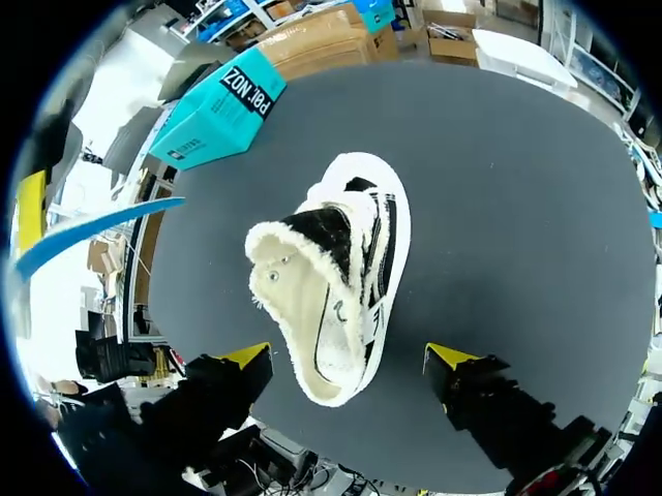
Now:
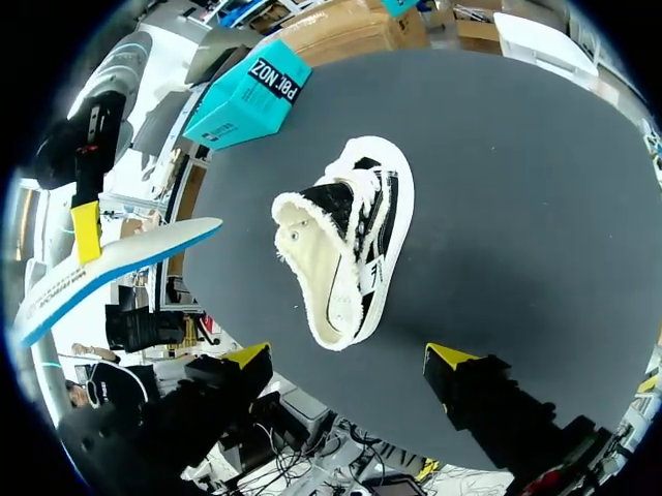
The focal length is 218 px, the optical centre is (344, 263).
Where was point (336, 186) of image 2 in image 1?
[327, 213]
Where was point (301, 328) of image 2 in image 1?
[284, 376]
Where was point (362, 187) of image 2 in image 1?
[358, 214]
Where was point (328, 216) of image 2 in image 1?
[327, 255]
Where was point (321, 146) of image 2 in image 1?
[297, 165]
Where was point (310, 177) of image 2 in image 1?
[290, 201]
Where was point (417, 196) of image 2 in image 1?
[413, 220]
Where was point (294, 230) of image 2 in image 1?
[273, 270]
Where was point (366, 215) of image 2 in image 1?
[366, 249]
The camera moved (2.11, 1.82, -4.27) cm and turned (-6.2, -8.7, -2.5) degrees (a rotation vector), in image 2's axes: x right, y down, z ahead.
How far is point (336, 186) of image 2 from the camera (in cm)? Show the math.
Match in image 1: (327, 213)
Lens distortion: small
Corrected for the turn = (327, 213) rotated by (6.2, 8.7, 2.5) degrees = (363, 187)
Disparity in x = 363 − 336 = 27 px
Pixels from centre = 363 − 344 = 19 px
Depth = (focal length × move right − pixels from centre × move ahead) ÷ disparity = (218 × 2.11 − 19 × (-4.27)) ÷ 27 = (459.98 − (-81.13)) ÷ 27 = 541.11 ÷ 27 = 20.0 cm
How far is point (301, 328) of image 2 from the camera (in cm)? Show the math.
Match in image 1: (284, 376)
Lens distortion: too large to triangulate
Estimated depth ≈ 31.5 cm
